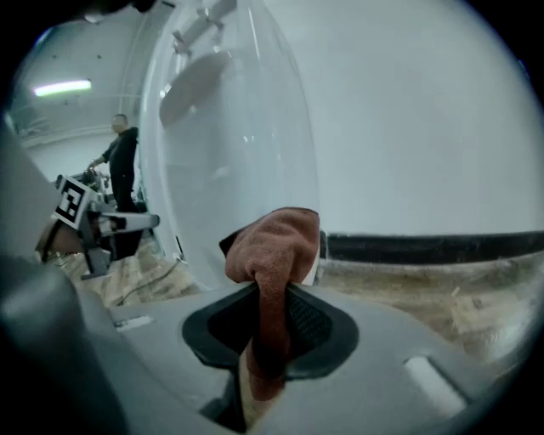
1. how much farther is the spot at pixel (333, 268) compared to the reddish-brown cloth located at (272, 256)
From the viewpoint, the spot at pixel (333, 268) is farther than the reddish-brown cloth located at (272, 256) by approximately 11.5 inches.
2. closest to cam between the spot at pixel (240, 297) and the spot at pixel (250, 278)?
The nearer to the camera, of the spot at pixel (240, 297) and the spot at pixel (250, 278), is the spot at pixel (240, 297).
3. What's the distance to the spot at pixel (321, 191) from the camera position?
The camera's distance to the spot at pixel (321, 191) comes out to 14.7 inches.
4. The spot at pixel (280, 293) is how far from the camera?
The depth of the spot at pixel (280, 293) is 3.4 inches.
5. depth from camera for the spot at pixel (365, 209)
The camera's distance to the spot at pixel (365, 209) comes out to 12.7 inches.
6. What's the distance to the spot at pixel (334, 112) from the camera position?
The camera sees the spot at pixel (334, 112) at a depth of 11.0 inches.
